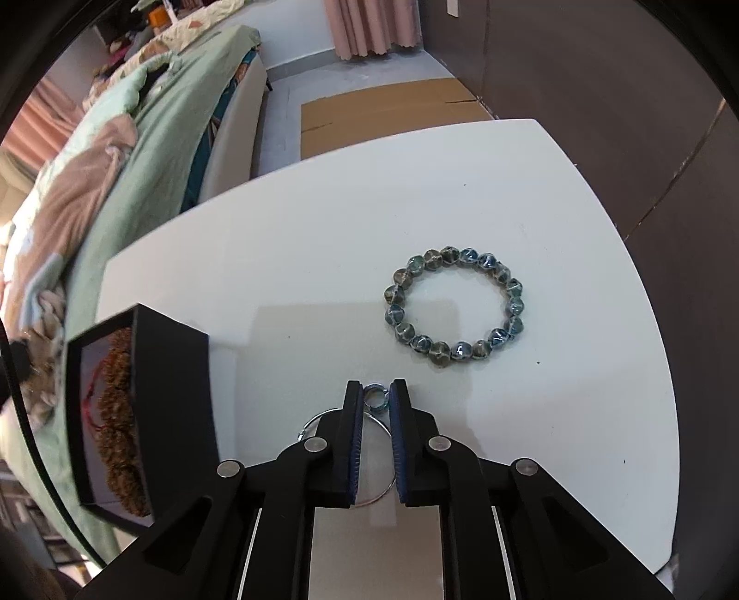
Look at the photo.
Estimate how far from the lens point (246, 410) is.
13.7 centimetres.
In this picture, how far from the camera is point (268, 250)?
16.3 centimetres.
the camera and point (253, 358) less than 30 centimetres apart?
Yes.
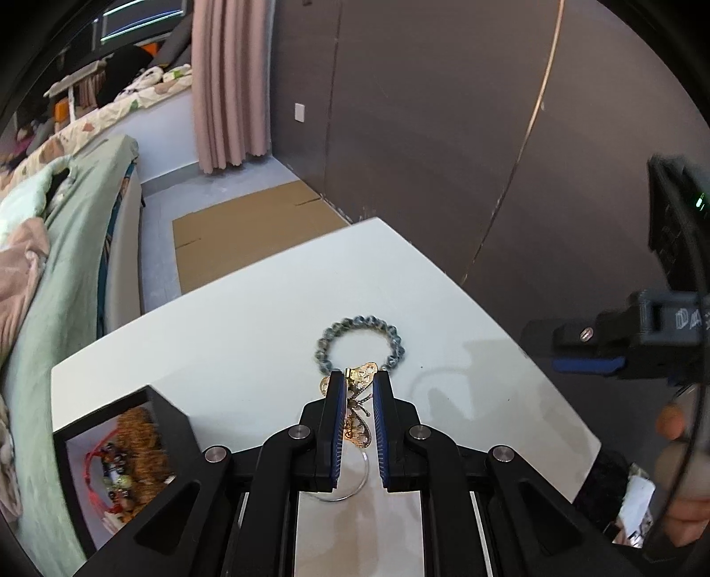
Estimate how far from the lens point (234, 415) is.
17.0 centimetres.
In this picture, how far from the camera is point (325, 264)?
26.6 centimetres.
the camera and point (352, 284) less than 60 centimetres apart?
Yes.
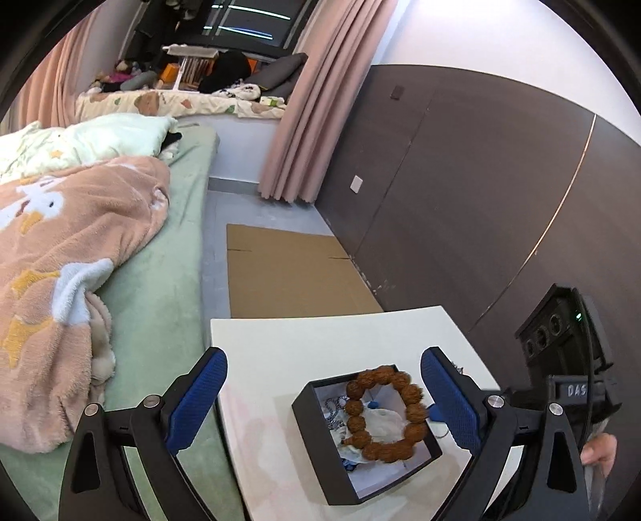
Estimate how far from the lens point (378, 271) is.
118.0 centimetres.
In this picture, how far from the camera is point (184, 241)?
37.1 centimetres.
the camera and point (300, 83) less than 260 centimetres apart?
Yes.
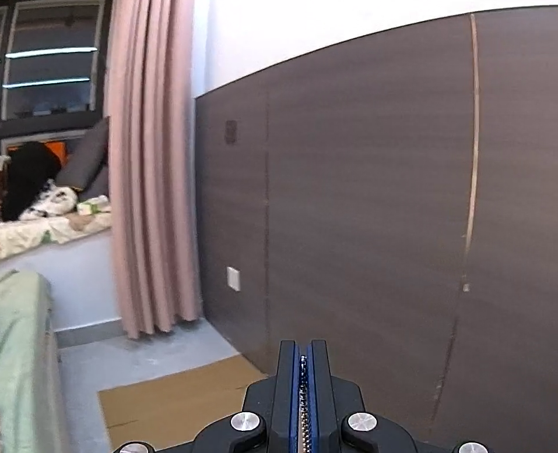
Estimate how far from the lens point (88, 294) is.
158.2 centimetres.
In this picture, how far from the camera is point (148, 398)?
122.1 centimetres.
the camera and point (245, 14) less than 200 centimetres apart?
Yes.
